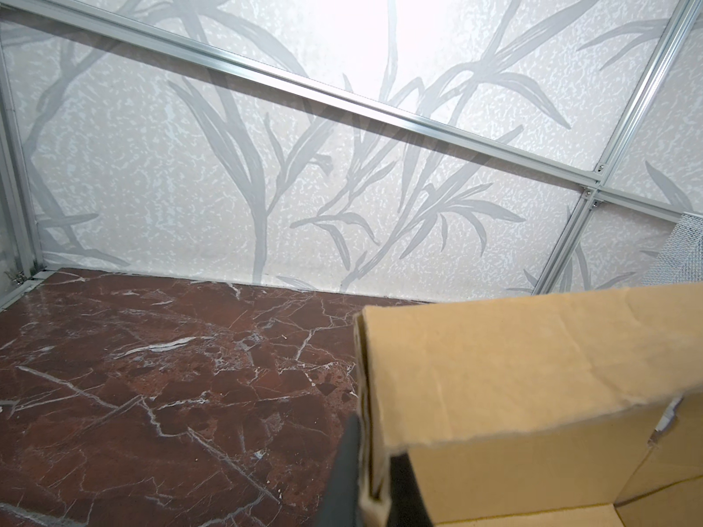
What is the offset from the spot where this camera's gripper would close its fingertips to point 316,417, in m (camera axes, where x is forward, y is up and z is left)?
(0.327, -0.151, 0.054)

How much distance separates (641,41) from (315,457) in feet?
3.337

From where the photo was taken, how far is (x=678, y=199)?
578 mm

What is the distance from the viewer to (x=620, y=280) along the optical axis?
0.669 m

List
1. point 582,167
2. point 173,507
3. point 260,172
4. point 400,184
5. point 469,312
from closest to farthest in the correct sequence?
point 469,312 < point 173,507 < point 260,172 < point 400,184 < point 582,167

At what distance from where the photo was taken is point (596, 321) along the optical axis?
0.079 m

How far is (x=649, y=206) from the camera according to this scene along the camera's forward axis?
61.7 cm

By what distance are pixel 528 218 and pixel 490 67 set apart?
372 mm

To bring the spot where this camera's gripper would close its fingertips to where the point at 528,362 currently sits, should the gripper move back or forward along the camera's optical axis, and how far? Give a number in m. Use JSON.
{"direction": "back", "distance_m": 0.021}

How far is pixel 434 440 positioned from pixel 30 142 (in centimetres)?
75.0

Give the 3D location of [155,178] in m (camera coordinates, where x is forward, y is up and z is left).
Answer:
(0.586, 0.149, 0.363)

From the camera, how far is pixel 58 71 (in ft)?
1.638

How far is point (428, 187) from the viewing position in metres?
0.686

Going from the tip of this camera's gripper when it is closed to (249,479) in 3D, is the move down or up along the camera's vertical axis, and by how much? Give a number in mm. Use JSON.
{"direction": "down", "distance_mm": 174}

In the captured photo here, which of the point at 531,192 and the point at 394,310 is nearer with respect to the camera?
the point at 394,310

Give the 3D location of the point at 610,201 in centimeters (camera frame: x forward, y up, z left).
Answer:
(69.6, 14.8, -65.7)

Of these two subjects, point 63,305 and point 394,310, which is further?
point 63,305

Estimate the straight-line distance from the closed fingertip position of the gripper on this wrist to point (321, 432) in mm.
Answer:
352

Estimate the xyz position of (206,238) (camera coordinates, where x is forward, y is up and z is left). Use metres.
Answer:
(0.650, 0.049, 0.300)

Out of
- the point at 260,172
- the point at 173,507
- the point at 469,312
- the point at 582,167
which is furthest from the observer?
the point at 582,167

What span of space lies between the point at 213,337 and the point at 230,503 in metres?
0.250

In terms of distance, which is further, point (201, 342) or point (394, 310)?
point (201, 342)

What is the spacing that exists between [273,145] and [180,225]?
0.797 feet

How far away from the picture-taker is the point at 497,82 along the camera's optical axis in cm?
60.8

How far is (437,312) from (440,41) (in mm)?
650

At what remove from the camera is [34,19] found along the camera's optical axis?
18.48 inches

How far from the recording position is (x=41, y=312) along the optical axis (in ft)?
1.602
